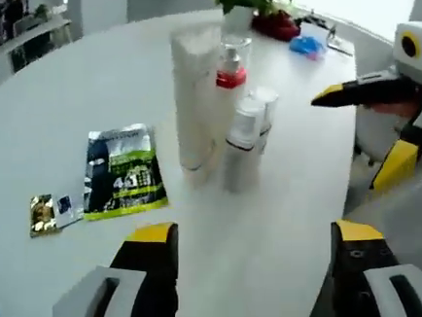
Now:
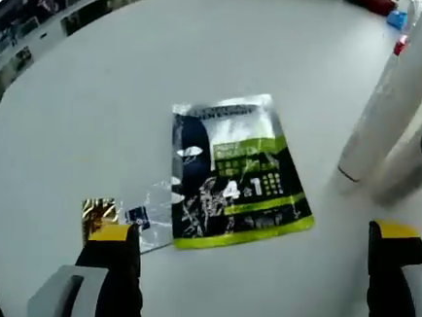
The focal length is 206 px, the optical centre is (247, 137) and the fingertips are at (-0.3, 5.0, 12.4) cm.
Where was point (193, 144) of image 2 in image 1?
[99, 157]
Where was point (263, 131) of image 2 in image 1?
[141, 146]
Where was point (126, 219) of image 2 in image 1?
[58, 205]
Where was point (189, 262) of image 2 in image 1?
[92, 228]
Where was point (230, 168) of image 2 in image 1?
[119, 170]
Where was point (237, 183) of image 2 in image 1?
[122, 178]
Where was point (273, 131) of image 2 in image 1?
[149, 146]
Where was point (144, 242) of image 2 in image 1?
[67, 219]
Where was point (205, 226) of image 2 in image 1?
[103, 205]
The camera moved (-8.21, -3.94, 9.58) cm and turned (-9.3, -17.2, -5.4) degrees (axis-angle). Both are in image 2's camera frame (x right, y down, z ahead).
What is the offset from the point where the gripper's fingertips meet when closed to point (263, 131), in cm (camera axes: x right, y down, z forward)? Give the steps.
Match in image 1: (141, 146)
Lens distortion: too large to triangulate
Depth: about 21.6 cm
Right of the camera = (x - centre x) * depth / focal length = (263 - 247) * 21.6 / 206 = 1.7 cm
Down from the camera = (y - centre y) * depth / focal length = (131 - 137) * 21.6 / 206 = -0.6 cm
From the fingertips = (right, down, depth) - fingertips = (1.7, -0.6, 21.6) - (-0.3, 5.0, 12.4) = (2.0, -5.6, 9.2) cm
Is that point where the fingertips would close? no
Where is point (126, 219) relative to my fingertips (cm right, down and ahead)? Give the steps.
Match in image 1: (58, 205)
Lens distortion: too large to triangulate
Depth: about 15.2 cm
Right of the camera: about -11.0 cm
Down from the camera: about 7.4 cm
From the fingertips = (right, down, depth) - fingertips = (-11.0, 7.4, 15.2) - (-0.3, 5.0, 12.4) = (-10.7, 2.4, 2.8) cm
Is that point where the fingertips would close? no
